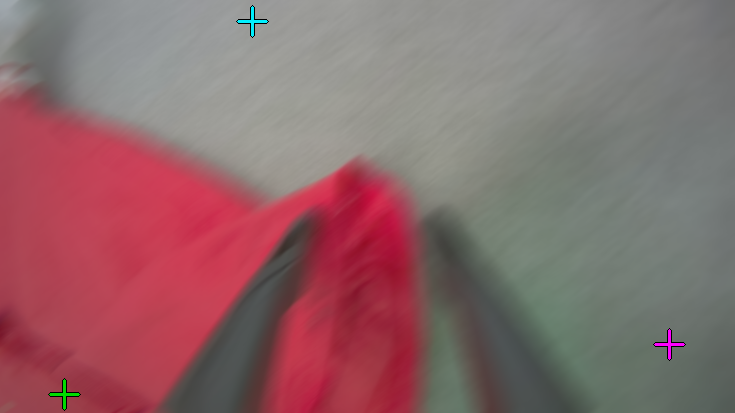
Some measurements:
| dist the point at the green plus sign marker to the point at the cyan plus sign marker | 238 millimetres |
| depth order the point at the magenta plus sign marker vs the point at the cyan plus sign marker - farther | the point at the cyan plus sign marker |
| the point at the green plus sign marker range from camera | 152 millimetres |
